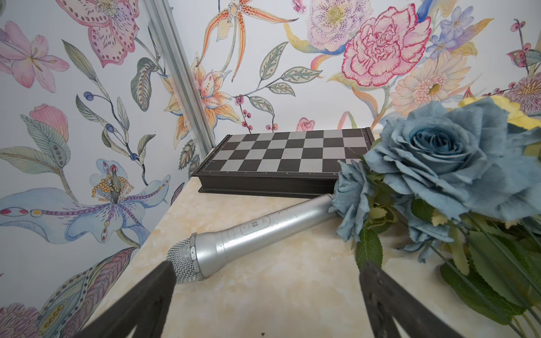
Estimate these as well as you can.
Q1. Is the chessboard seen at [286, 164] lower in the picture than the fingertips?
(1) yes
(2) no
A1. 2

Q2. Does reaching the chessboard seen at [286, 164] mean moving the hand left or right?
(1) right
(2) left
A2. 1

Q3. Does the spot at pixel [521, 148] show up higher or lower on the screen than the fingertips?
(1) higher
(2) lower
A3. 1

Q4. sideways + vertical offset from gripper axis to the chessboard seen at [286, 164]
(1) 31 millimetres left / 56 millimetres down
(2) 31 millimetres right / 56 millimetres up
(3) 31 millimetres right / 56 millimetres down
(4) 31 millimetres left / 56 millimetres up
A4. 3

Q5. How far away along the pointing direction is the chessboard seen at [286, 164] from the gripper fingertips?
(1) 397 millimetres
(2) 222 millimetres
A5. 2

